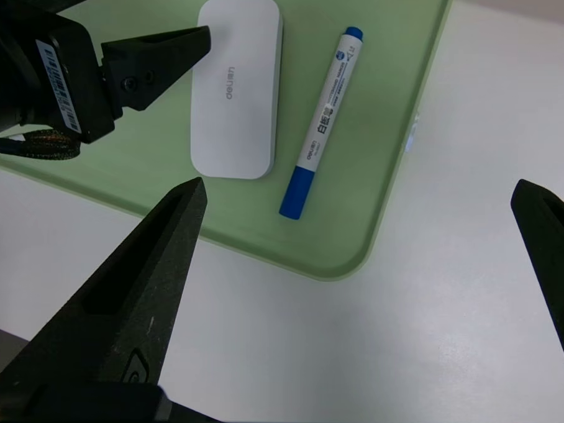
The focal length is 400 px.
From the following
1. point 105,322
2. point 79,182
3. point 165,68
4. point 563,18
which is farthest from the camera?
point 79,182

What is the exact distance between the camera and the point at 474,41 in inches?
10.92

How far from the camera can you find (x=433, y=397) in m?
0.29

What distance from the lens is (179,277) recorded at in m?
0.10

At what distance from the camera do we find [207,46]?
230mm

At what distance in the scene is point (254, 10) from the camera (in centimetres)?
28.8

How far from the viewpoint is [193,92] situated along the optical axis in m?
0.30

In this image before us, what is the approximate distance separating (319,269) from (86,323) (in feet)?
0.80

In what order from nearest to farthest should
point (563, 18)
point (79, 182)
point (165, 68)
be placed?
point (165, 68) → point (563, 18) → point (79, 182)

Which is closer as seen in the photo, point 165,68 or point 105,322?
point 105,322

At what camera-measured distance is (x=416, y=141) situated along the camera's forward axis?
29.0 cm

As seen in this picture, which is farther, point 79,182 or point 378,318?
point 79,182

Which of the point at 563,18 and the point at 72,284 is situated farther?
the point at 72,284

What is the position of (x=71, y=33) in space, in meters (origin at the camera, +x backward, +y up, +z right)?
(-0.165, 0.070, -0.082)

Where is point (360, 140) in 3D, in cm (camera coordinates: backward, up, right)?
(-29.8, 5.3, 5.9)

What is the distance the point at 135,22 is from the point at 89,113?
0.19m

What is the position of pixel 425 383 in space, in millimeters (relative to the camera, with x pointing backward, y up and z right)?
(-293, -130, 108)

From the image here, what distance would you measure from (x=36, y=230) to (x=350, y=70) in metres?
0.30

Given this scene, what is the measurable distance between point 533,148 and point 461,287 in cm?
11.2

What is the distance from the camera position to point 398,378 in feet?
0.98

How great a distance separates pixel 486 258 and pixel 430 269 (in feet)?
0.13

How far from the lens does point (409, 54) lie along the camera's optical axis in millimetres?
287

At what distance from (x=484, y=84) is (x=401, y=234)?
0.12 metres
